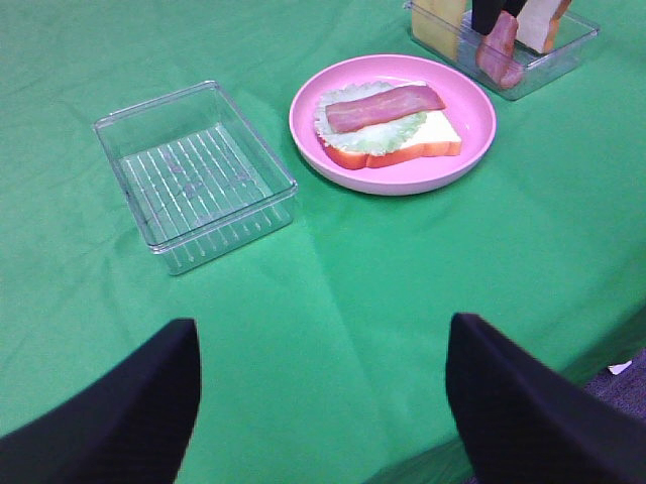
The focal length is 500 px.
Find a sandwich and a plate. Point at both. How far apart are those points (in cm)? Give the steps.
Sandwich: at (370, 125), depth: about 50.8 cm
Plate: at (469, 111), depth: about 53.5 cm
Offset across the image: about 11.0 cm
Depth offset = 53.5 - 50.8 = 2.7 cm
Straight-line distance = sqrt(offset across the image^2 + depth offset^2) = sqrt(11.0^2 + 2.7^2) = 11.3 cm
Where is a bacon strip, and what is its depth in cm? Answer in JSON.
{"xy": [391, 105], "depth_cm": 52.1}
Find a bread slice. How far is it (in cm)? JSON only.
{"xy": [436, 138], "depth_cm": 50.0}
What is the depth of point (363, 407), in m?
0.351
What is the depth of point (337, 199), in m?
0.481
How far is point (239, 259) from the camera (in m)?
0.438
